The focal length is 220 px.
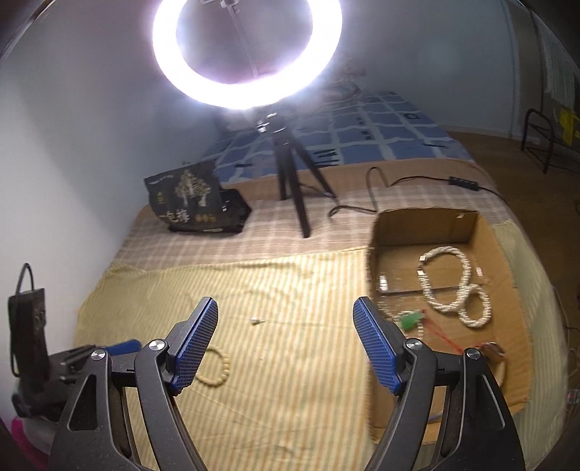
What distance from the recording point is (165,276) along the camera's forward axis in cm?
39.1

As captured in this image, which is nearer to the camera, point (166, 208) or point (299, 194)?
point (299, 194)

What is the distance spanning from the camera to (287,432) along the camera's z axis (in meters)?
0.17

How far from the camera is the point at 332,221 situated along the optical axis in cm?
37.6

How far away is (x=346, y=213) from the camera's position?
38.0cm

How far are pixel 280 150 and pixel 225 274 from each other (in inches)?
8.57

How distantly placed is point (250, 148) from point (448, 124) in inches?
58.66

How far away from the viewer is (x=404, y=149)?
0.51m

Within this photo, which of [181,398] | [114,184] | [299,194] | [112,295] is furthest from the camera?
[114,184]

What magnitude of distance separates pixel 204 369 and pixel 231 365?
4.2 centimetres

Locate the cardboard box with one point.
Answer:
[488, 259]

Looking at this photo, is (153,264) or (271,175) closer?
(153,264)

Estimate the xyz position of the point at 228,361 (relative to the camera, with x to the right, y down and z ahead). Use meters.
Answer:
(-0.072, 0.153, 0.247)

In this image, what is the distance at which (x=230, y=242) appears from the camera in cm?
41.1

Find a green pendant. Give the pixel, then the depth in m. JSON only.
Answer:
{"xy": [409, 320], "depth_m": 0.214}

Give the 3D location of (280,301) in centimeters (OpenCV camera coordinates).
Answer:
(-0.7, 8.2, 29.3)

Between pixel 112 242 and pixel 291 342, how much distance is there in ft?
1.93

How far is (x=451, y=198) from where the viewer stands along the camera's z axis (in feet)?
1.08

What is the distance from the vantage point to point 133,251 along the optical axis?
49.6cm
